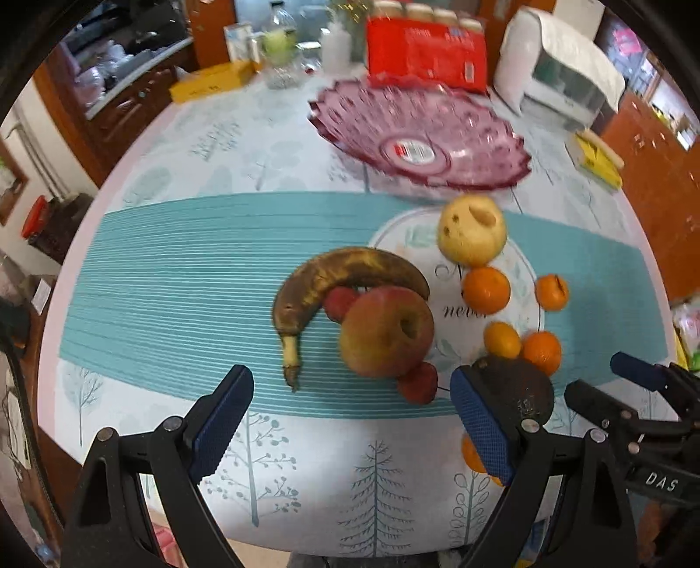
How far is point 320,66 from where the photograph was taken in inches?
17.49

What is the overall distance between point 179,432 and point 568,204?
0.521m

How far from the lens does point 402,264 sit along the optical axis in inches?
8.63

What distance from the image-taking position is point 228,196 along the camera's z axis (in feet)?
0.924

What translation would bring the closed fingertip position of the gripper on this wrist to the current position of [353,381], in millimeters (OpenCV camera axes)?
(4, 33, 77)

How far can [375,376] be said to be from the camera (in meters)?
0.172

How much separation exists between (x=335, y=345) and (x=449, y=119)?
1.201ft

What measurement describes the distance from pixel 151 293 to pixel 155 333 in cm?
4.6

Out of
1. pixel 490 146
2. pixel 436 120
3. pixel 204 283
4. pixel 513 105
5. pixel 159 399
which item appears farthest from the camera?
pixel 513 105

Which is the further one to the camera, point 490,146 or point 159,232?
point 490,146

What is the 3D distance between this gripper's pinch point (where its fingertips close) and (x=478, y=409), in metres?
0.067

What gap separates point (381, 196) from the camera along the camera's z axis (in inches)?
11.21

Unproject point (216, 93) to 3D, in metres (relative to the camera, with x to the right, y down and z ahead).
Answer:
(-0.291, -0.447, 0.413)

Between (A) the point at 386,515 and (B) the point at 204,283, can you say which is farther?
(B) the point at 204,283

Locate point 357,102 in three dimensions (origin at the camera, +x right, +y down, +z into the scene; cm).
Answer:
(1.3, -27.6, 30.9)

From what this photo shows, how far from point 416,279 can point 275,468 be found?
19.5 cm

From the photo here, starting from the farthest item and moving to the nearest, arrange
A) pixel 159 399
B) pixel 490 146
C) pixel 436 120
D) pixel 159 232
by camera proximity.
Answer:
pixel 436 120, pixel 490 146, pixel 159 232, pixel 159 399

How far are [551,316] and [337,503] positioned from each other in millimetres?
281

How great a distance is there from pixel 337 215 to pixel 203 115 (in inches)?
15.28

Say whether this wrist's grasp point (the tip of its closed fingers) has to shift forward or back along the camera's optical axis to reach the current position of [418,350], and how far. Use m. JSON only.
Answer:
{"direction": "forward", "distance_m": 0.040}

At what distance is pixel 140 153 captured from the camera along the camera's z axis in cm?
33.6

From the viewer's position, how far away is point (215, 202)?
0.912 ft

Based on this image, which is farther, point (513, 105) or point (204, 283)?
point (513, 105)

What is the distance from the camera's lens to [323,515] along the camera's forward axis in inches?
6.36

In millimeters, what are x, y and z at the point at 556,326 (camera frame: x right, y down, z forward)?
(229, 33, 230)

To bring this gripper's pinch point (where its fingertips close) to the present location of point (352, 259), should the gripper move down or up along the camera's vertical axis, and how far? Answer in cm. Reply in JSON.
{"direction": "up", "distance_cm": 6.5}

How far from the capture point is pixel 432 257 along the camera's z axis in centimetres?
25.5
